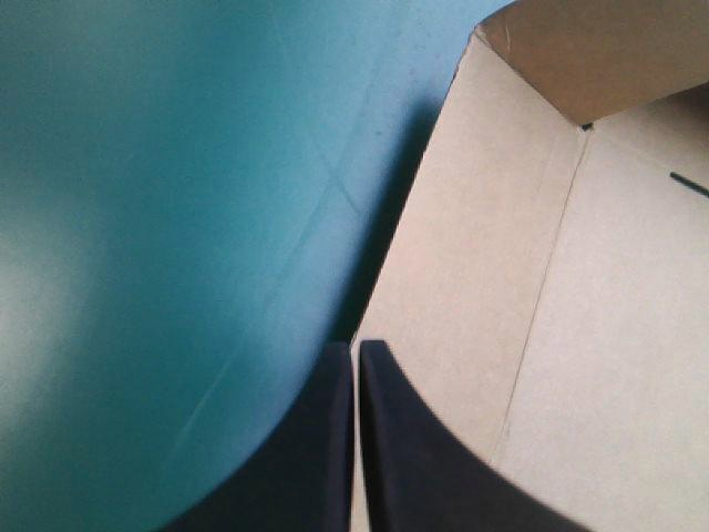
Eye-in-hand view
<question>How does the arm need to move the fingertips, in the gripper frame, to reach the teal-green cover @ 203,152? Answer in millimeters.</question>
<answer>You'd move 72 millimetres left, 16 millimetres up and 167 millimetres forward.</answer>
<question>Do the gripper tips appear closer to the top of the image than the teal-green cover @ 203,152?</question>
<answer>No.</answer>
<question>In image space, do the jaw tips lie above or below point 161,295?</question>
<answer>The jaw tips appear below point 161,295 in the picture.</answer>
